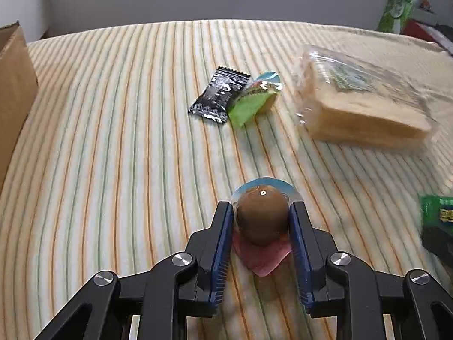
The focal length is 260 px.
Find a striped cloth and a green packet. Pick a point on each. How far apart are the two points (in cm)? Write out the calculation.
Striped cloth: pixel (115, 176), depth: about 13.4 cm
Green packet: pixel (257, 97), depth: about 17.3 cm
Difference across the image: about 9.6 cm
Depth difference = 17.3 - 13.4 = 3.9 cm
Straight-line distance = sqrt(difference across the image^2 + depth difference^2) = sqrt(9.6^2 + 3.9^2) = 10.4 cm
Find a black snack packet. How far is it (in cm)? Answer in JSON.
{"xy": [226, 83], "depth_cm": 19.2}
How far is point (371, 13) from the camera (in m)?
0.817
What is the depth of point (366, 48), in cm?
30.9
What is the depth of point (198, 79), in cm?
20.4
